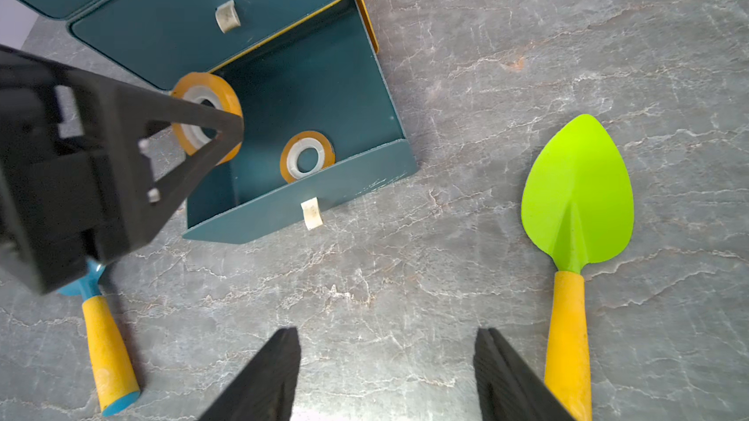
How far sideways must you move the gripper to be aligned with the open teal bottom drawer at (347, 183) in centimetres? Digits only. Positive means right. -3.0
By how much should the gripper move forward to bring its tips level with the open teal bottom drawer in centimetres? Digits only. 14.7
